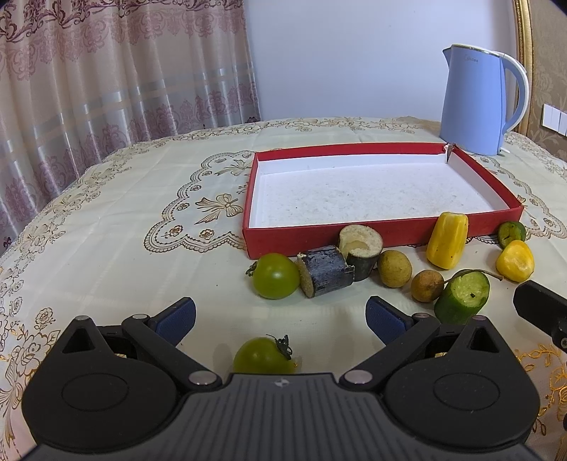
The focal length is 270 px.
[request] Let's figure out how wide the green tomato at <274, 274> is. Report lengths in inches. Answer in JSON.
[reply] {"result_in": 1.3}
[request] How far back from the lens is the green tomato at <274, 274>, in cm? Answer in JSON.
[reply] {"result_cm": 18.8}
